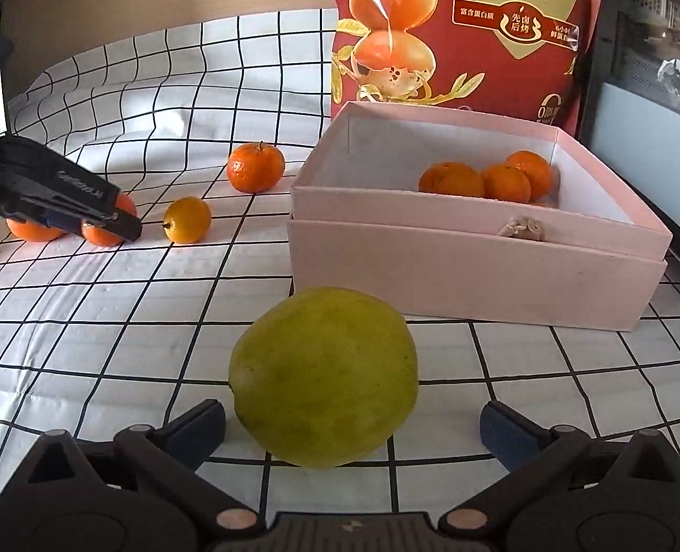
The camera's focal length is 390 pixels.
How far is the large yellow-green fruit @ column 327, row 374 from me, looking through this camera?
(a) 4.4 centimeters
(b) 6.6 centimeters
(c) 10.0 centimeters
(d) 15.1 centimeters
Answer: c
Measure the pink box @ column 452, row 274 to the red snack bag @ column 452, row 29, straight line.
(a) 23.9 centimeters
(b) 14.8 centimeters
(c) 9.1 centimeters
Answer: a
How far apart are the small yellow fruit @ column 187, row 221 and the large yellow-green fruit @ column 327, row 374 in real space, point to point?
(a) 18.7 centimeters
(b) 9.8 centimeters
Answer: a
